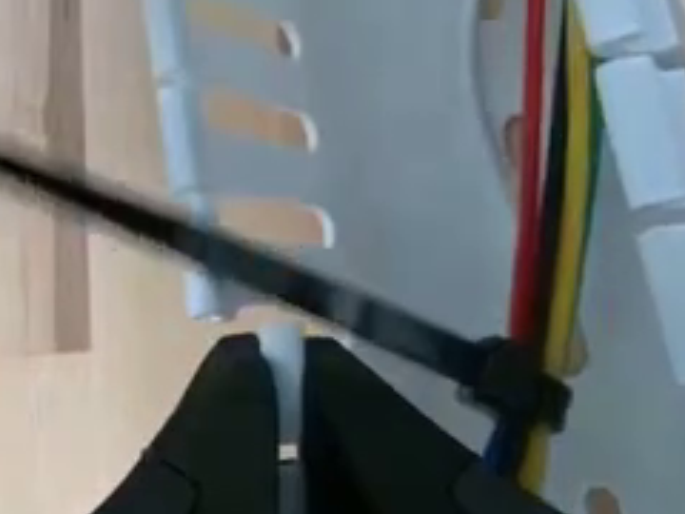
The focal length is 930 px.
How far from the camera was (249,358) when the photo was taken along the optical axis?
0.096 meters

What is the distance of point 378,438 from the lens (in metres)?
0.080

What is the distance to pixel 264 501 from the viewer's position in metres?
0.067

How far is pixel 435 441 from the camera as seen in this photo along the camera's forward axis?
0.259 ft

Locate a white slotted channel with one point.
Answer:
[366, 41]

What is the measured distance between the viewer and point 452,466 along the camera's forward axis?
0.244 feet

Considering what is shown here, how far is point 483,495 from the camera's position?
70mm

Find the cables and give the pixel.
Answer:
(546, 201)

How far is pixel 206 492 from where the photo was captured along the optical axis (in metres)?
0.067
